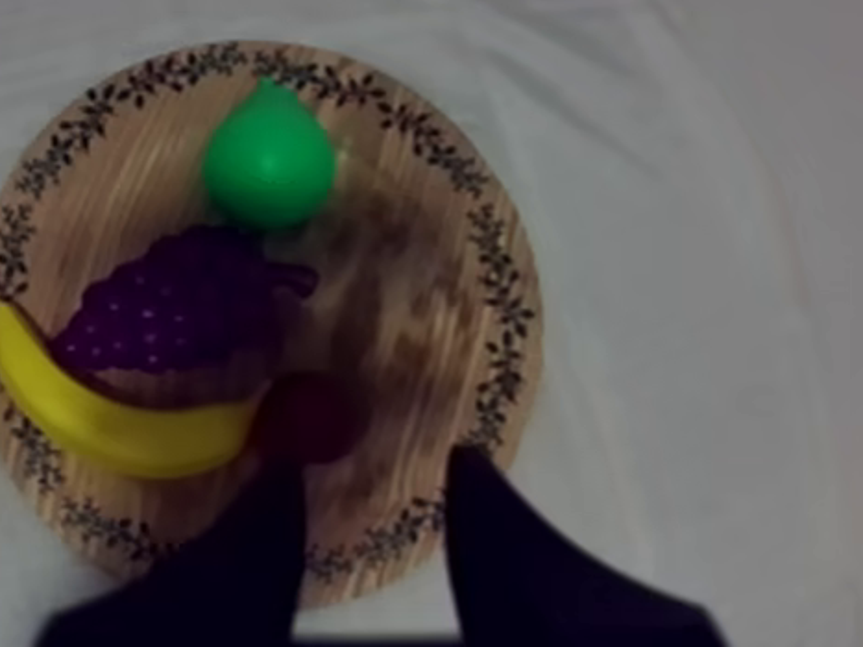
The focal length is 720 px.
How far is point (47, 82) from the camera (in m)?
0.35
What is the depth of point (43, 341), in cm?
31.5
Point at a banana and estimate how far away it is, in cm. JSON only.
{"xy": [108, 424], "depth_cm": 30.4}
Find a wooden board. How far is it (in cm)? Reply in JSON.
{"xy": [403, 322], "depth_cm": 38.4}
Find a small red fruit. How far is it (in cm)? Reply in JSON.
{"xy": [300, 415], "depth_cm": 32.4}
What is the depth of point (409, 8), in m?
0.42
